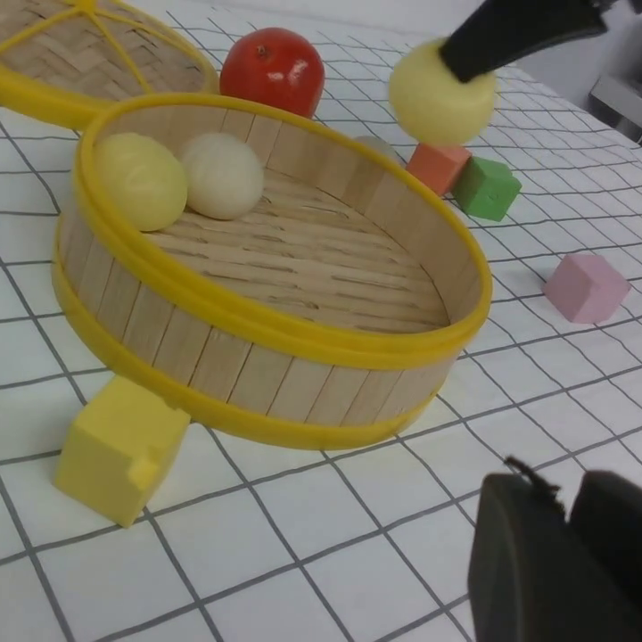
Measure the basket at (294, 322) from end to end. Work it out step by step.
True span ≈ 18.4 cm
Opposite edges: (75, 187), (452, 362)
Apparent span = √((452 − 75)² + (362 − 187)²) = 416 px
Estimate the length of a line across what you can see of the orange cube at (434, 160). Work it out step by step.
True span ≈ 3.8 cm
Opposite edges: (416, 149), (458, 175)
Apparent span = √((458 − 416)² + (175 − 149)²) = 49 px
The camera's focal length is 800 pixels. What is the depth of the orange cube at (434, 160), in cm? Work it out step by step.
Distance from the camera = focal length × true span / apparent span = 800 × 3.8 / 49 = 62.0 cm
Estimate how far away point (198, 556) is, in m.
0.300
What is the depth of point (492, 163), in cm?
62.5
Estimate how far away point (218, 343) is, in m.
0.327
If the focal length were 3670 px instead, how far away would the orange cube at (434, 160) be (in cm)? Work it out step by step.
Distance from the camera = focal length × true span / apparent span = 3670 × 3.8 / 49 = 284.6 cm
